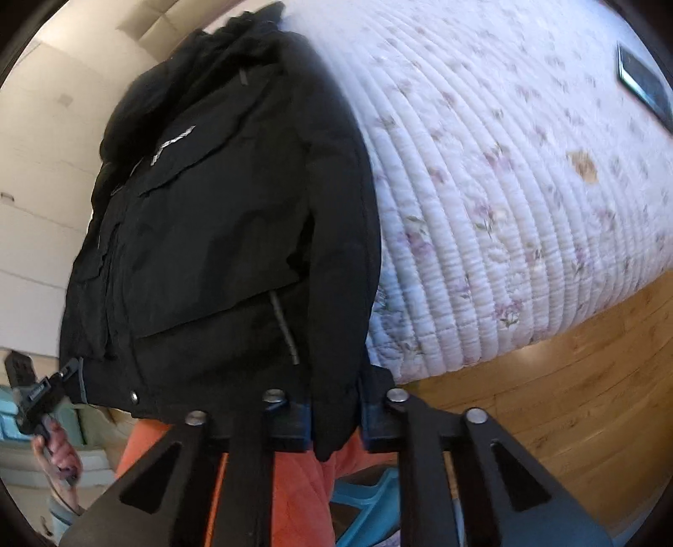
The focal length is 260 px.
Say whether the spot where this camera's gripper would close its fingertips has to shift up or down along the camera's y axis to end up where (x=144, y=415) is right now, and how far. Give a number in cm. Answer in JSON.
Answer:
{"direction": "down", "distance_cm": 8.7}

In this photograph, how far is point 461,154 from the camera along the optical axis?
11.5 centimetres

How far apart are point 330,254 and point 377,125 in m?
0.101

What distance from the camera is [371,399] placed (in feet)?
0.267

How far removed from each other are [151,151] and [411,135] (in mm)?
353

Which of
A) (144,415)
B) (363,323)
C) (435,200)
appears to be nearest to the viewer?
(363,323)

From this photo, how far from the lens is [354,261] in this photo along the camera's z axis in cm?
9.3

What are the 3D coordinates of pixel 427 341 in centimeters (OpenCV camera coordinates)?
(4.7, 2.9, 12.4)

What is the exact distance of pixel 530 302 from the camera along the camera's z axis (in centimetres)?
10.5

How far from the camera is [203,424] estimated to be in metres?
0.063

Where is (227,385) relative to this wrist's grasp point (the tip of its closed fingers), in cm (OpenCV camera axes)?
(-7.0, 2.9, 1.7)

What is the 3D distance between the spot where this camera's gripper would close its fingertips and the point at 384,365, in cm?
2.6

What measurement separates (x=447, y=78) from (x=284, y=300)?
0.180 metres

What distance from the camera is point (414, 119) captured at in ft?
0.420

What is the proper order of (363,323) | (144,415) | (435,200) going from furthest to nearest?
1. (144,415)
2. (435,200)
3. (363,323)

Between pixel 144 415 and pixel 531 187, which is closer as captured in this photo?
pixel 531 187

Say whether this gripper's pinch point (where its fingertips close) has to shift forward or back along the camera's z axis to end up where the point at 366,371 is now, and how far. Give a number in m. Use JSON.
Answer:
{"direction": "back", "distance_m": 0.034}

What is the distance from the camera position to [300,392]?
0.086 metres

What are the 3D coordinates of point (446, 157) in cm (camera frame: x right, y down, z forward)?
(5.9, -6.7, 11.8)

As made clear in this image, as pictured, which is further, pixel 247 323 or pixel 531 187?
pixel 247 323

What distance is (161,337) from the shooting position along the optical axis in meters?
0.160

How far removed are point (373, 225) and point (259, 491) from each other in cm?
9.9

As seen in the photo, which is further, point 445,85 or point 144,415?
point 144,415

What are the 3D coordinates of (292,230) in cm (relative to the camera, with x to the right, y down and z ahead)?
(-2.3, -2.8, 13.4)

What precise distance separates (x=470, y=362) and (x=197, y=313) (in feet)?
0.543

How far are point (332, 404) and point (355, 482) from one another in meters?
0.630

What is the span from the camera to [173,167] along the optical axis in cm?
18.8
